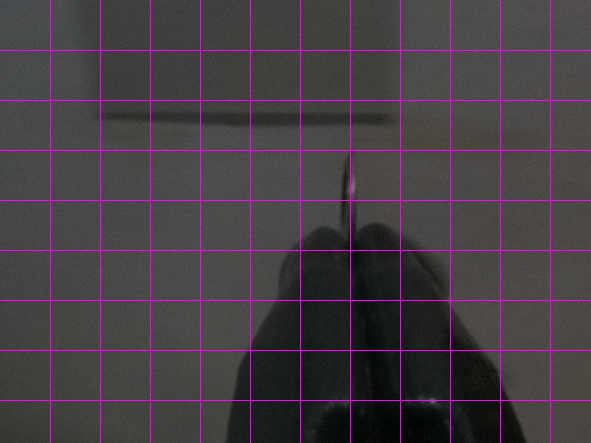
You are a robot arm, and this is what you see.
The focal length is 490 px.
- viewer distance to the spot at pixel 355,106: 15.6 inches.
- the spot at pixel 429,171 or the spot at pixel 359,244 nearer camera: The spot at pixel 359,244.
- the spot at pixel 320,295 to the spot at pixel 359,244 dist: 0.9 inches.
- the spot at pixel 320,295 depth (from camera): 2.7 inches.
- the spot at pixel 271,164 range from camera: 17.1 inches.
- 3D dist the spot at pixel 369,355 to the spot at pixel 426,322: 0.3 inches.
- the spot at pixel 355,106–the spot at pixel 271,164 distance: 3.5 inches.
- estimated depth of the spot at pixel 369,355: 2.5 inches.
